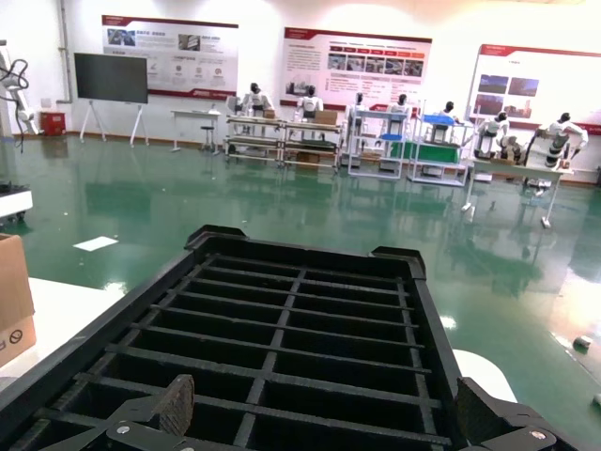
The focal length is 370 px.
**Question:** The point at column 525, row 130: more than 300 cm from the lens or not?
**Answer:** yes

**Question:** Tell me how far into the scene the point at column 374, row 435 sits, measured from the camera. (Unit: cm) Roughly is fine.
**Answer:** 27 cm

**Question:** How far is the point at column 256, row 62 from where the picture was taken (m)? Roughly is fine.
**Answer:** 6.11 m

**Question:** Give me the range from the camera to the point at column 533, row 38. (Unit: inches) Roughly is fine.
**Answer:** 215 in

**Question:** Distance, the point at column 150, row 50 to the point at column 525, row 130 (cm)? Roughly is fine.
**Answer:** 624 cm

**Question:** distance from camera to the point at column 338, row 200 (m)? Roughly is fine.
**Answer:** 4.41 m

